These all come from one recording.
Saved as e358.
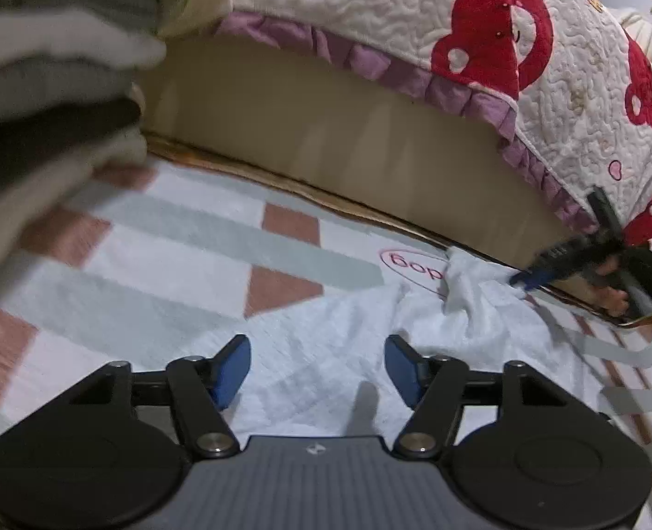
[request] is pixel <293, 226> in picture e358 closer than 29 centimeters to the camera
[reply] no
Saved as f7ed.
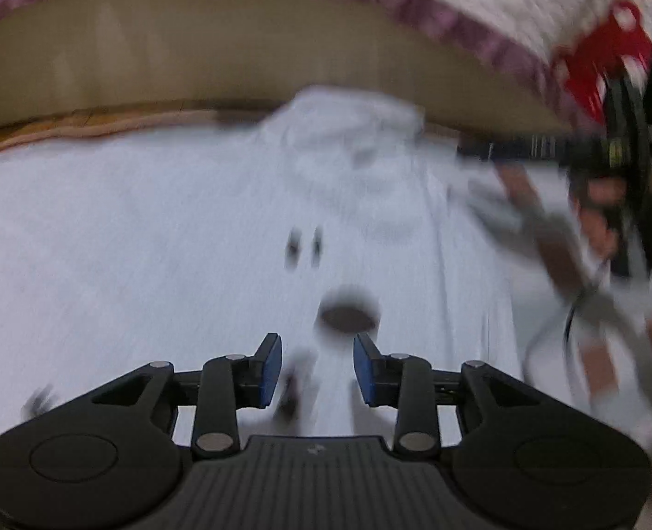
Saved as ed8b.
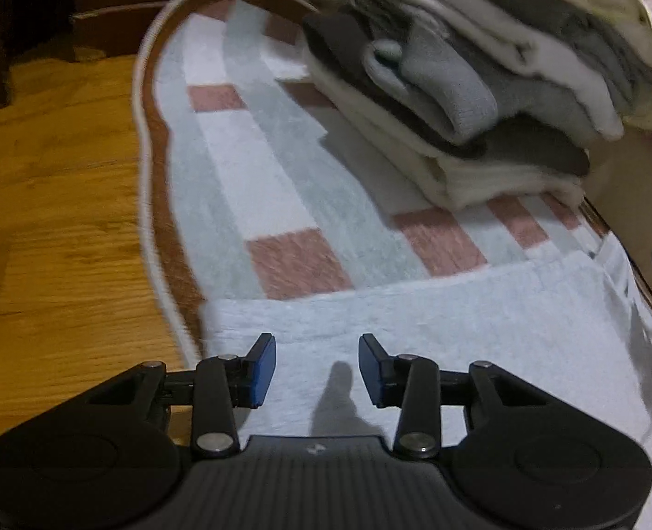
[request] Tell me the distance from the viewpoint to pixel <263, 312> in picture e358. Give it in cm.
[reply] Roughly 25.5 centimeters from the viewpoint.
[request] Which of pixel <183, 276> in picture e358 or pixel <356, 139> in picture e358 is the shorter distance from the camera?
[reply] Pixel <183, 276> in picture e358 is nearer the lens.
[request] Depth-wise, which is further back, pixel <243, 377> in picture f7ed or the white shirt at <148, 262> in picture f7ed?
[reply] Looks like the white shirt at <148, 262> in picture f7ed.
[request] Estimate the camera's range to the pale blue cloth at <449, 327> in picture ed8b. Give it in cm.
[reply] Roughly 22.6 centimeters.
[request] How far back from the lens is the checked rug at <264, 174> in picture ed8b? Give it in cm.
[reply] Looks like 27.1 centimeters.
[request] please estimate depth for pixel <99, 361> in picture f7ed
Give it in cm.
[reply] 19.7 centimeters, roughly.
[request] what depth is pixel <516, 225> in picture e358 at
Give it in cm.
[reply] I'd say 53.6 centimeters.
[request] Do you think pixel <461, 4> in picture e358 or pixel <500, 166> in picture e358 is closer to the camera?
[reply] Pixel <461, 4> in picture e358 is the nearer one.
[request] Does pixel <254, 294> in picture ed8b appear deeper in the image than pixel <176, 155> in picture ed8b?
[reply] no
